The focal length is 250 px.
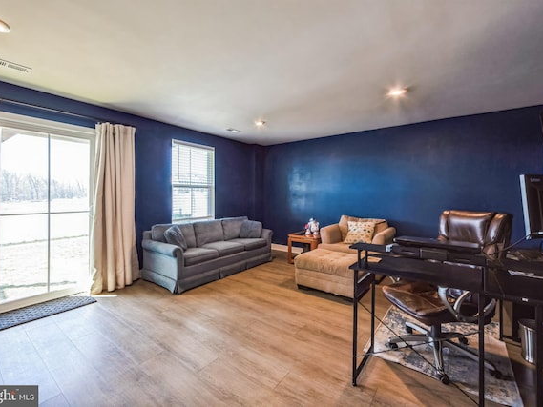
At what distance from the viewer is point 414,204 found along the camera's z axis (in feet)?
13.1

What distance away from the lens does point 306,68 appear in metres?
2.24

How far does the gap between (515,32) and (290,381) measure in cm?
289

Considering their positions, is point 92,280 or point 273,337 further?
point 92,280

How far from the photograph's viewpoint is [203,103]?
3.20 metres

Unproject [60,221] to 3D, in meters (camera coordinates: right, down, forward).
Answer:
(-2.66, 0.23, 3.21)

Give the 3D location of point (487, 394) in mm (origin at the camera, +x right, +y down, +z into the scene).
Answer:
(1383, 1221, 1555)

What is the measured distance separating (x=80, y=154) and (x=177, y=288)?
2180 mm

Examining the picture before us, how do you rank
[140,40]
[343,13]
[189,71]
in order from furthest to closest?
[189,71] > [140,40] > [343,13]

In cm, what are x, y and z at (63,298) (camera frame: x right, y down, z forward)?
(-254, 117, 311)

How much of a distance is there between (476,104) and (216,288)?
414cm

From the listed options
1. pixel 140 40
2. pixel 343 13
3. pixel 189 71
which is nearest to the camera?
pixel 343 13

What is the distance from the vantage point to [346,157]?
463cm

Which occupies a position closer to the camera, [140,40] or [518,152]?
[140,40]

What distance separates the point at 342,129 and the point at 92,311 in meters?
4.34

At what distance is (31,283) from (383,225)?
4.84 metres

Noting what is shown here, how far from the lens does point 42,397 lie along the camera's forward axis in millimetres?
1605

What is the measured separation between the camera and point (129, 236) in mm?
3578

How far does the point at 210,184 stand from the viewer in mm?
5006

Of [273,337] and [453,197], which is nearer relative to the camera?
[273,337]

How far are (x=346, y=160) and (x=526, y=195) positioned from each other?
11.4 feet

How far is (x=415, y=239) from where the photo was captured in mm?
1496

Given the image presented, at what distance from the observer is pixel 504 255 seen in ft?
7.60
